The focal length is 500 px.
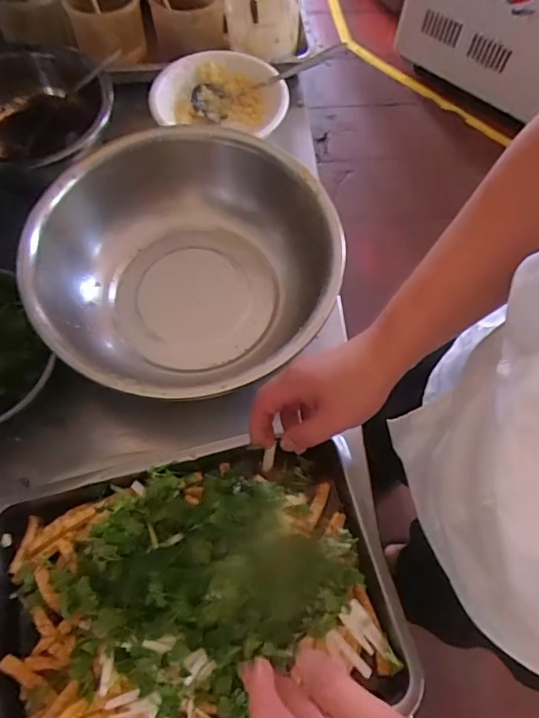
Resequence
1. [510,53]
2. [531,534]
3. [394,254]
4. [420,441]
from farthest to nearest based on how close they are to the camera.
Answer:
[510,53] > [394,254] > [420,441] > [531,534]

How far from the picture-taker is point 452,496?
44.0 centimetres

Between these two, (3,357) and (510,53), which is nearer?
(3,357)

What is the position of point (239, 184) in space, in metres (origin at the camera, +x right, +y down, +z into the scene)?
(-0.043, -0.252, 0.716)

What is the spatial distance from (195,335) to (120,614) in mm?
382

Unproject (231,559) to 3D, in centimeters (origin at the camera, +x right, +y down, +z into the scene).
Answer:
(-3.4, 17.9, 44.2)

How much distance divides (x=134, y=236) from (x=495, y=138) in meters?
1.97

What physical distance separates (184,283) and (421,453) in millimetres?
431

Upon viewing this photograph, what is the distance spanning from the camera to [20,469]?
648 millimetres

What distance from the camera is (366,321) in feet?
5.58

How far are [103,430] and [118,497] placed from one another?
0.18 metres

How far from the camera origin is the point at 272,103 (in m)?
0.84

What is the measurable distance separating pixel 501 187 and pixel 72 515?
0.50 metres

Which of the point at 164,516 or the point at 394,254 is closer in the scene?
the point at 164,516

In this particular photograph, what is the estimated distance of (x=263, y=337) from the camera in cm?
70.3

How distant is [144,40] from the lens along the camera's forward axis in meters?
0.84

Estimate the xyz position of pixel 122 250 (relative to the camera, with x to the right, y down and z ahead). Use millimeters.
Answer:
(-225, -165, 756)

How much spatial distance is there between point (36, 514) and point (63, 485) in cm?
4.6

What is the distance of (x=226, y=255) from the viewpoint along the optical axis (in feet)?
2.48

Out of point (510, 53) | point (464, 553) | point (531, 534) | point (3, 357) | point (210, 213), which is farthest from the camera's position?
point (510, 53)

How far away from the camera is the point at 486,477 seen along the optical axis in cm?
37.6

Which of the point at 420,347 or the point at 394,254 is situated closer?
the point at 420,347

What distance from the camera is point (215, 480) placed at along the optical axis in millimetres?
524
